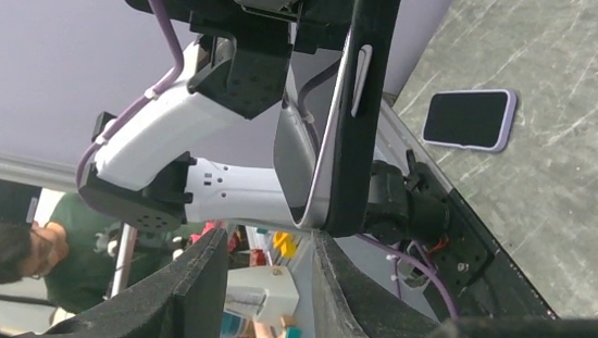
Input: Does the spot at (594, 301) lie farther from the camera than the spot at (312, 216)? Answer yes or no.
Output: Yes.
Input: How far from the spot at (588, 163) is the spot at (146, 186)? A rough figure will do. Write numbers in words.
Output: Four hundred thirty-six millimetres.
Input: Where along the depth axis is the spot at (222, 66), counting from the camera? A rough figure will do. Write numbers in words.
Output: Three hundred twenty-eight millimetres.
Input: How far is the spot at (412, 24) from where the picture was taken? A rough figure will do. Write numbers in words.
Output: Seven hundred seventy-three millimetres.
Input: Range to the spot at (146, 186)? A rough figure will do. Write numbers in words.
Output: Four hundred sixty-three millimetres.
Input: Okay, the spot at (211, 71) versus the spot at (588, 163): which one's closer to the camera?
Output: The spot at (211, 71).
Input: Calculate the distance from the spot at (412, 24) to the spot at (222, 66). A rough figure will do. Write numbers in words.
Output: Five hundred thirty millimetres.
